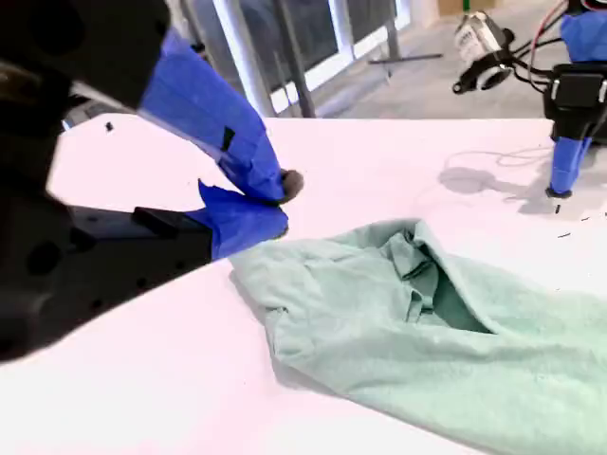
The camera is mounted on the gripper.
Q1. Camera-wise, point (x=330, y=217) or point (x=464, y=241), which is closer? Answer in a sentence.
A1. In this photo, of point (x=330, y=217) and point (x=464, y=241), the one closer to the camera is point (x=464, y=241).

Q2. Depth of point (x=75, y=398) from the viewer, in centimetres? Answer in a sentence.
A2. The scene depth at point (x=75, y=398) is 26.4 cm.

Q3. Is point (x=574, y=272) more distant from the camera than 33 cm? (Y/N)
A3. N

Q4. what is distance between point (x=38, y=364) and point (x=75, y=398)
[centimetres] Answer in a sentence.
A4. Taking depth into account, point (x=38, y=364) and point (x=75, y=398) are 5.9 cm apart.

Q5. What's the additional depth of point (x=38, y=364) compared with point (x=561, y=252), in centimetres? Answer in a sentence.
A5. In this image, point (x=38, y=364) is behind point (x=561, y=252) by roughly 5.3 cm.

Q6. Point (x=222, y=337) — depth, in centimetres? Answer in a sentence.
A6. The range from the camera to point (x=222, y=337) is 27.2 cm.

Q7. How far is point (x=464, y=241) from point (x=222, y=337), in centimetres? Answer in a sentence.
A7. The real-world distance between point (x=464, y=241) and point (x=222, y=337) is approximately 17.6 cm.

